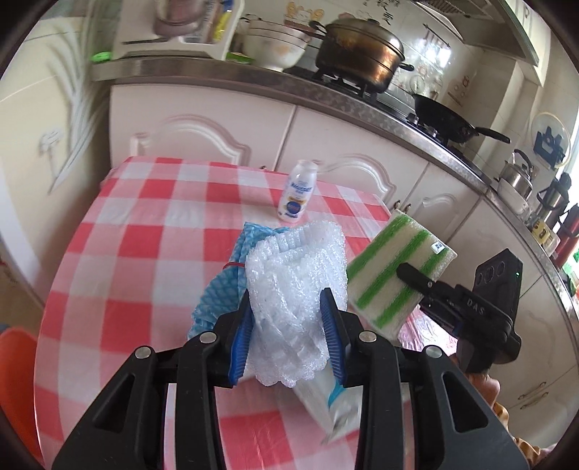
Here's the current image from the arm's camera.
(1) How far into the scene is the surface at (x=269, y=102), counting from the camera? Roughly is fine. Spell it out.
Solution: thirty-eight centimetres
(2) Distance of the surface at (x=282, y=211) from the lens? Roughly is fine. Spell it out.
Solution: thirty-four centimetres
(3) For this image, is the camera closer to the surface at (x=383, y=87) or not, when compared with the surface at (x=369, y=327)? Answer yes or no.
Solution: no
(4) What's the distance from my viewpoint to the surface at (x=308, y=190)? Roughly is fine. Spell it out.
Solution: thirty-one centimetres
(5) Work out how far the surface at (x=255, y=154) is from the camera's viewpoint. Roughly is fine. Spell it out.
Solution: forty-five centimetres
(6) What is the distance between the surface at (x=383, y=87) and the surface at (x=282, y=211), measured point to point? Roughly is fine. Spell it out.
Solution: fifty-five centimetres
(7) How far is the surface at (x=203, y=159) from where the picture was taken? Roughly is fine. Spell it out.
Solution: forty-three centimetres
